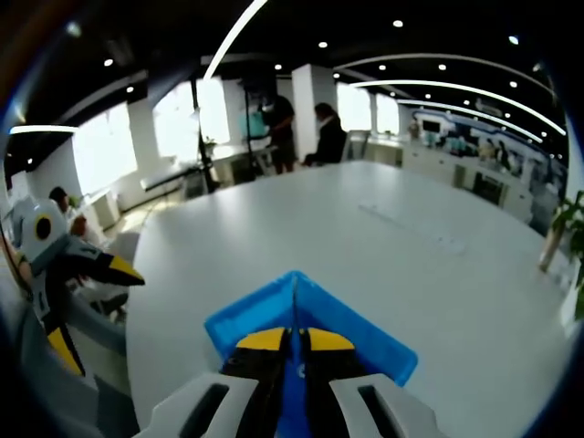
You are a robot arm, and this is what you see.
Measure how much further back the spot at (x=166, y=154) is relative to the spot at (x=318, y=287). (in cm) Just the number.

299.5

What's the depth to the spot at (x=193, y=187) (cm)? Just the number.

206.0

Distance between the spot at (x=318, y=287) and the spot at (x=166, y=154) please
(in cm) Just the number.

439.5

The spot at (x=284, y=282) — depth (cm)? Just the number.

21.7

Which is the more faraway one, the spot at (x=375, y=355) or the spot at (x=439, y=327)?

spot at (x=439, y=327)

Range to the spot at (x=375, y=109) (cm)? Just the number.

442.7

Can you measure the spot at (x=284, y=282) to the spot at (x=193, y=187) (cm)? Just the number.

227.8

